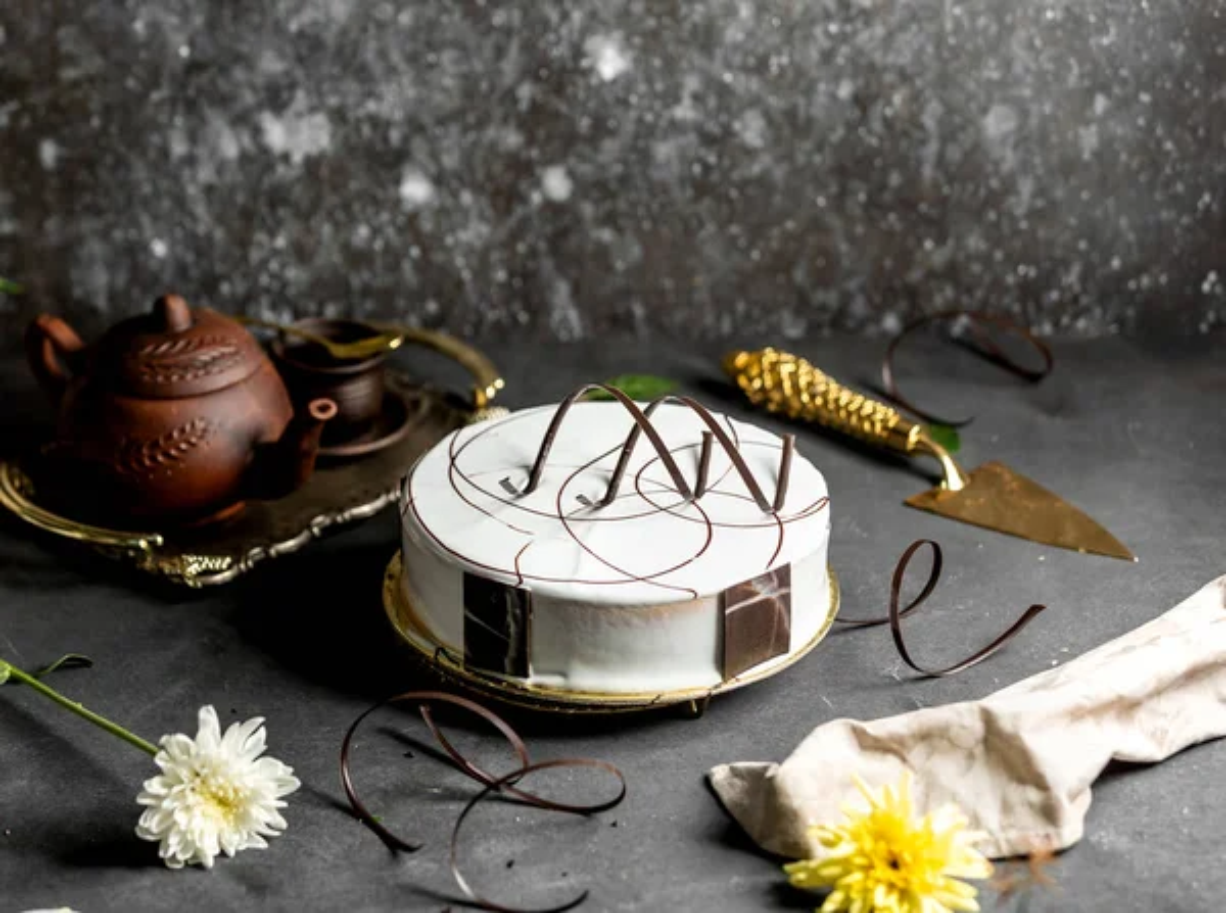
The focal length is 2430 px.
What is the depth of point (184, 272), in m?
1.517
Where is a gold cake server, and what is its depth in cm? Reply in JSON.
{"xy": [904, 436], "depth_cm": 137.0}
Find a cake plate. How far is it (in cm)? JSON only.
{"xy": [569, 697], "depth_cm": 109.8}
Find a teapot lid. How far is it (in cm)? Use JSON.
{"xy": [176, 352], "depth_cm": 124.2}
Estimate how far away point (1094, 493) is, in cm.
134.3
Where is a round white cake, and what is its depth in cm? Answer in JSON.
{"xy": [618, 548], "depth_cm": 111.3}
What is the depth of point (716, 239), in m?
1.544
